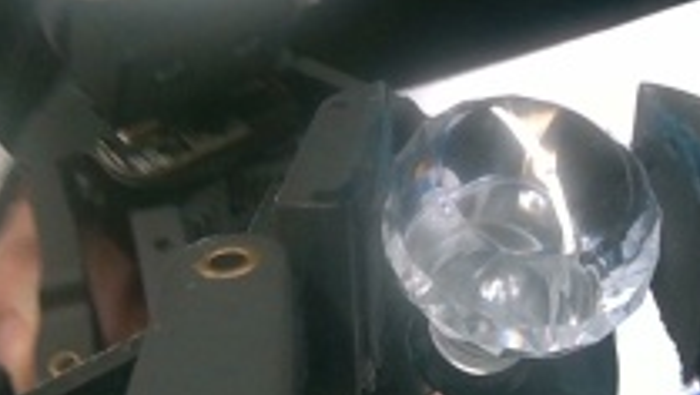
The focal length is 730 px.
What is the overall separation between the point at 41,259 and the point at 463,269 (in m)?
0.09

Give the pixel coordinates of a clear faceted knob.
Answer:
(520, 222)

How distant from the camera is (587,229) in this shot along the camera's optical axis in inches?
3.15

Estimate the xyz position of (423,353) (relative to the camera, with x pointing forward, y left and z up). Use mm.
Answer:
(115, -12, -24)

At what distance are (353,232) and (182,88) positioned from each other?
91mm

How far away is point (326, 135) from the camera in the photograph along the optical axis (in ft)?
0.30

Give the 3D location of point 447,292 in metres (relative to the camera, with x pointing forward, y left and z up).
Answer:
(0.082, -0.011, -0.011)

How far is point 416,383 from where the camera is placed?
0.12 m

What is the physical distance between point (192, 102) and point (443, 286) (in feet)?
0.32

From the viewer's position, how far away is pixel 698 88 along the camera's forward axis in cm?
44.8

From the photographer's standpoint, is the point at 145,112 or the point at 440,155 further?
the point at 145,112

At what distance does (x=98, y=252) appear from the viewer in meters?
0.18

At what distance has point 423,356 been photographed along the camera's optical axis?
116mm

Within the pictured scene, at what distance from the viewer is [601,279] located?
3.08 inches

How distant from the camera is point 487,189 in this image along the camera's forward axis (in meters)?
0.08

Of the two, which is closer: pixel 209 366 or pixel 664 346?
pixel 209 366

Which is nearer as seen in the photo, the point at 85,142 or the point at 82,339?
the point at 82,339
